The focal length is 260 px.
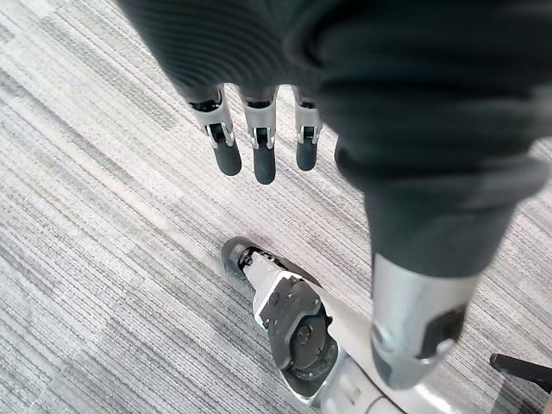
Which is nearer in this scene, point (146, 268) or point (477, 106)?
point (477, 106)

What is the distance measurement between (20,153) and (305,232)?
0.575 meters

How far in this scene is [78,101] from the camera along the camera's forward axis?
1.697 ft

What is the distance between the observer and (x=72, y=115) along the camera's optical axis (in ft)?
1.685

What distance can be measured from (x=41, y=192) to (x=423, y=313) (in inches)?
25.84

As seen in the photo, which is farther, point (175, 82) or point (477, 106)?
point (175, 82)

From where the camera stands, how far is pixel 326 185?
571 mm

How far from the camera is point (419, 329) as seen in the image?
70 mm

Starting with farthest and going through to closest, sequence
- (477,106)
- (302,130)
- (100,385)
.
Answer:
(100,385), (302,130), (477,106)

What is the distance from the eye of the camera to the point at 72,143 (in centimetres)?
50.9

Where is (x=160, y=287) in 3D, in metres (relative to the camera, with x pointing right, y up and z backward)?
(-0.236, -0.141, -0.499)

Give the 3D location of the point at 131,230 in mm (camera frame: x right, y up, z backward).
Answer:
(-296, -32, -507)

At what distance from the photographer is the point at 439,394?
0.131 meters

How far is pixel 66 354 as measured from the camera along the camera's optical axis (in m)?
0.459

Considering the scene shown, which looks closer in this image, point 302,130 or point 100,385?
point 302,130

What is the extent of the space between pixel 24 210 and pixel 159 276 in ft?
0.910

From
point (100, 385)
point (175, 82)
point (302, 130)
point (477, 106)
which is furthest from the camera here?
point (100, 385)

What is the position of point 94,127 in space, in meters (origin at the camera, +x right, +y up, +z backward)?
(-0.376, 0.172, -0.518)

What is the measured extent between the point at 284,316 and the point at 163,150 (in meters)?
0.429

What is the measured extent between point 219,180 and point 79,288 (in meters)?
0.324

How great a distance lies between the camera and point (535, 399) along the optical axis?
54.0cm

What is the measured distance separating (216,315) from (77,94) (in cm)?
51.7

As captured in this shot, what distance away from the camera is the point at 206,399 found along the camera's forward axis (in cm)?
47.9
